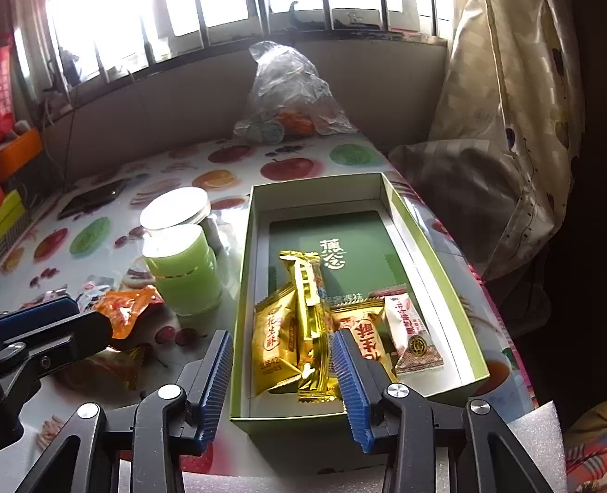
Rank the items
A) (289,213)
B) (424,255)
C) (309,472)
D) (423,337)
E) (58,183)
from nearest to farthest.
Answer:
(309,472), (423,337), (424,255), (289,213), (58,183)

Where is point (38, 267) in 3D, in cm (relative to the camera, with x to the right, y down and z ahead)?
(-42.0, 2.7, 30.5)

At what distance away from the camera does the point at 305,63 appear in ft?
1.373

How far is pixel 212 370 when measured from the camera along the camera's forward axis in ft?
0.283

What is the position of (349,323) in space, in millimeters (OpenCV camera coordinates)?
(31, 51, 184)

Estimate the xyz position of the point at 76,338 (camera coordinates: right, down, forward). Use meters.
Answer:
(-0.094, 0.037, 0.086)

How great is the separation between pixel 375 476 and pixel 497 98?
72.6 cm

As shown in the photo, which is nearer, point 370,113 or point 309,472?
point 309,472

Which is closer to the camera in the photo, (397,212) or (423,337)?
(423,337)

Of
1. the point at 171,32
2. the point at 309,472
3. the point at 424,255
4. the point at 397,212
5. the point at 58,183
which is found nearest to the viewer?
the point at 309,472

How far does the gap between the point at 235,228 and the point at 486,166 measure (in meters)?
0.505

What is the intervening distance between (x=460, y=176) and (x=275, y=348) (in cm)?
53.4

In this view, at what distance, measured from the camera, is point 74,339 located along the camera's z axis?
0.084m

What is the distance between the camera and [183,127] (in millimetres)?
598

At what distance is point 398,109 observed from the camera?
2.048 ft

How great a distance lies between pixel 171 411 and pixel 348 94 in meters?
0.690

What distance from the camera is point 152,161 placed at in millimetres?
561

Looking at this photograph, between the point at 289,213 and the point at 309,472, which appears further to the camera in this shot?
the point at 289,213

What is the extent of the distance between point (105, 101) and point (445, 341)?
812 mm

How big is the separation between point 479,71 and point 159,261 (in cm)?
73.5

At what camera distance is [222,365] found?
0.308 ft

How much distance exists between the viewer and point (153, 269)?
0.639 ft

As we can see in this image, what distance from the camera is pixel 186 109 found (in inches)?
22.64
